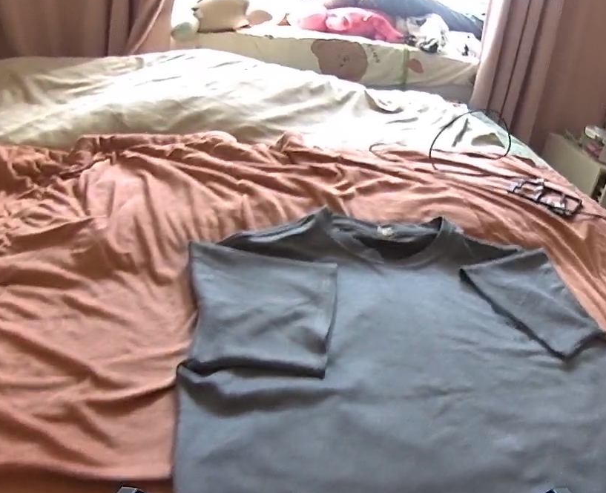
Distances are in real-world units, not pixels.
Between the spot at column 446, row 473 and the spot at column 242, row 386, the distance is 0.7 ft.
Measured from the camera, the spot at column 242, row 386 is 1.4 ft away.
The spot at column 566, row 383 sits 1.5 ft from the camera.
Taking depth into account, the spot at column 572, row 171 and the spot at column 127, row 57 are 5.1 ft apart.
